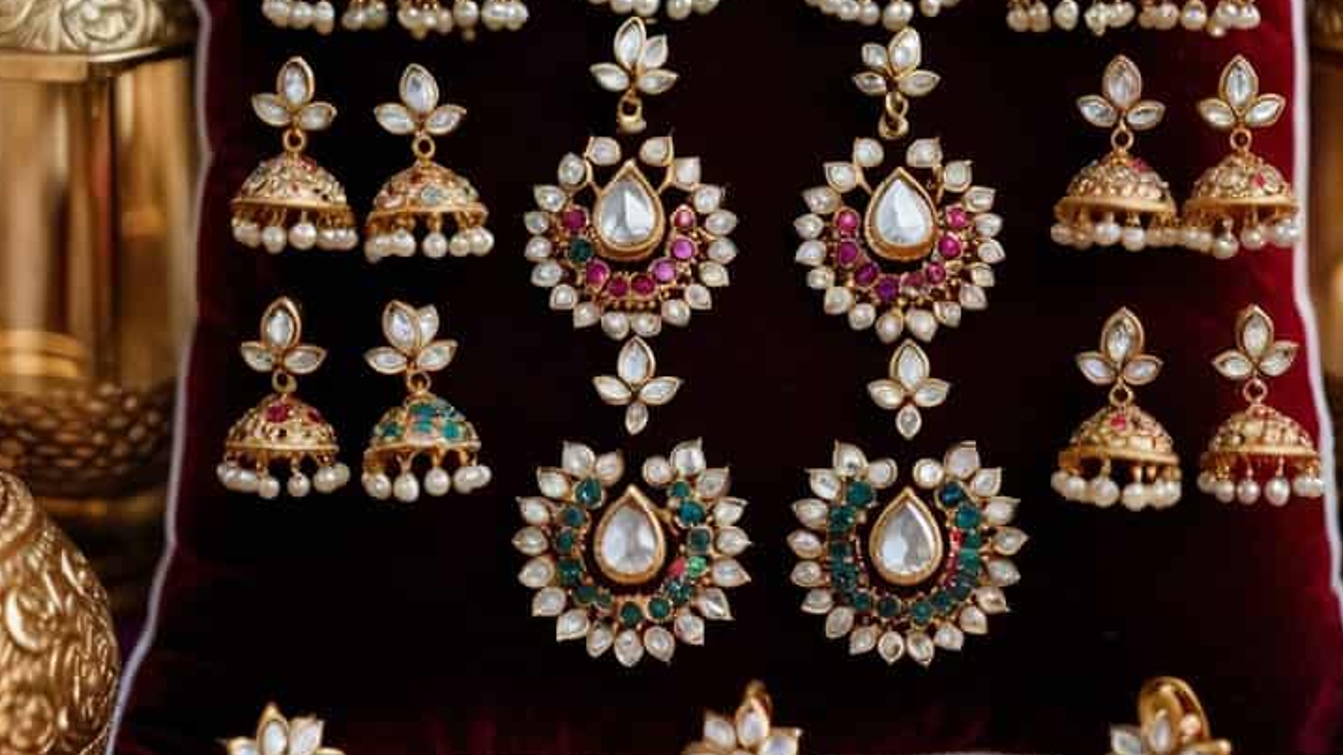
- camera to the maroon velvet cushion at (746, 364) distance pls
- Approx. 32.5 in.
